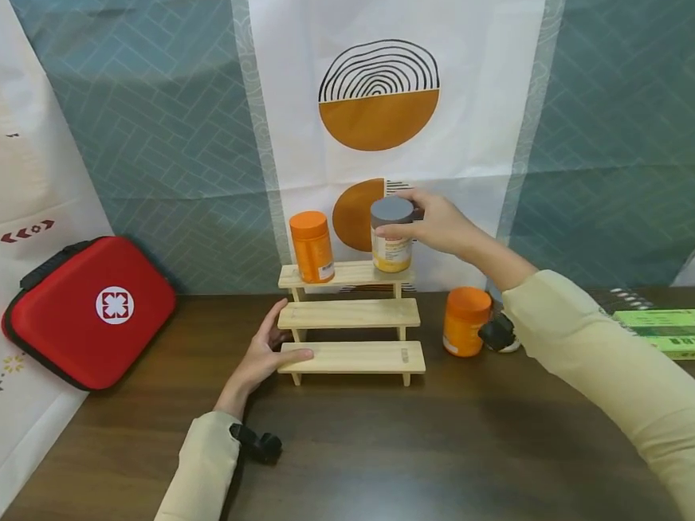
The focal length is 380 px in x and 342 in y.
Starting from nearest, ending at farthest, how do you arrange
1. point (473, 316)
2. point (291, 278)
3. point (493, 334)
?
point (493, 334) → point (473, 316) → point (291, 278)

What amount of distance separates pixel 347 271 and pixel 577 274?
0.372 metres

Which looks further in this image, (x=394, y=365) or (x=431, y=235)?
(x=394, y=365)

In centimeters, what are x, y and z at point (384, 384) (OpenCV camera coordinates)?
(5.1, 19.5, 54.7)

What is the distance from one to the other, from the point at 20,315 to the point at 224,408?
0.304 m

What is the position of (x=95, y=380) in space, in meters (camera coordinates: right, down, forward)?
(-0.364, 0.195, 0.503)

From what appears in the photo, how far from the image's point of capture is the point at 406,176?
1.857ft

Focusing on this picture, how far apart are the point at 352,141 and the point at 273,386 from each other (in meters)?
0.404

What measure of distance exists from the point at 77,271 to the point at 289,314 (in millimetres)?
325

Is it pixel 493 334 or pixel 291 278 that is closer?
pixel 493 334

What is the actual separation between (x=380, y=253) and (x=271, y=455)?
306 millimetres

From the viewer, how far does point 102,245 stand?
0.560 m

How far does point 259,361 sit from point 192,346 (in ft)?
0.611

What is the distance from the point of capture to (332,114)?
0.508 metres

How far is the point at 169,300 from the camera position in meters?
0.664

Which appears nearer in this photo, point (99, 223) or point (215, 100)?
point (215, 100)

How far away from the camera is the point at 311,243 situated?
0.505m

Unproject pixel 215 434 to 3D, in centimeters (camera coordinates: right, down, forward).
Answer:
(-15.1, 22.4, 41.8)

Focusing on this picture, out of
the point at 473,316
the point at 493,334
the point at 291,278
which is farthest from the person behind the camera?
the point at 291,278

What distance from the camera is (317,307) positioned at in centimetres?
56.5

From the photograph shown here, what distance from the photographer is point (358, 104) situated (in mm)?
500

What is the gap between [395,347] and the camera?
0.538 meters

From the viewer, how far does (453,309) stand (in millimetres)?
530
